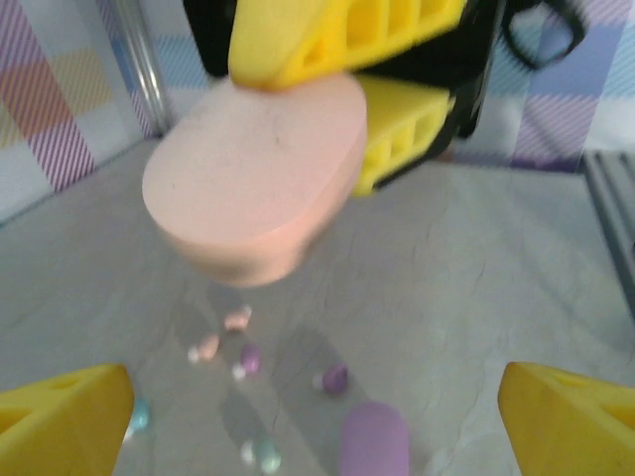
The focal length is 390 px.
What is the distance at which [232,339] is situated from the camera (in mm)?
329

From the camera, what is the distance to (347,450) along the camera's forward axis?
9.00 inches

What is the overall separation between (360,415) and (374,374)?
0.166ft

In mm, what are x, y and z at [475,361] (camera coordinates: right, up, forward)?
(124, -93, 293)

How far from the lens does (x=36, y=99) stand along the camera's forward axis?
22.01 inches

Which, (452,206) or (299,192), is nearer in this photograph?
(299,192)

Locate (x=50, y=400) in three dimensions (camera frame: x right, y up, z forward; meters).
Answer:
(-0.047, -0.029, 0.069)

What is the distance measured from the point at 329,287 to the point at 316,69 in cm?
29.6

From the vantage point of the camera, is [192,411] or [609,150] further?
[609,150]

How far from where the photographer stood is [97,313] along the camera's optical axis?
1.204 feet

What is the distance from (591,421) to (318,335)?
0.275 meters

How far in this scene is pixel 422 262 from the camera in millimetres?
390

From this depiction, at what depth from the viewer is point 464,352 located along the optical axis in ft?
0.987

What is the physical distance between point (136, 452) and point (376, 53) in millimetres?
282

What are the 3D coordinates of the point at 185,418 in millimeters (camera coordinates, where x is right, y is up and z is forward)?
(-90, -128, 275)

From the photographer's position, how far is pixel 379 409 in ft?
0.803

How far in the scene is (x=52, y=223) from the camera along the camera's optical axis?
509 mm

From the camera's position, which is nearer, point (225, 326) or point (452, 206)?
point (225, 326)

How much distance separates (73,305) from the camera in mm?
379

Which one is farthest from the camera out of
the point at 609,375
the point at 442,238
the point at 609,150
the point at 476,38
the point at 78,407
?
the point at 609,150

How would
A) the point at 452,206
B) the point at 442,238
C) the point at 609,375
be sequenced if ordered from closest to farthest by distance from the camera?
the point at 609,375 → the point at 442,238 → the point at 452,206

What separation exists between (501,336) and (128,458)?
28.6cm

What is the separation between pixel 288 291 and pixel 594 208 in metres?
0.370
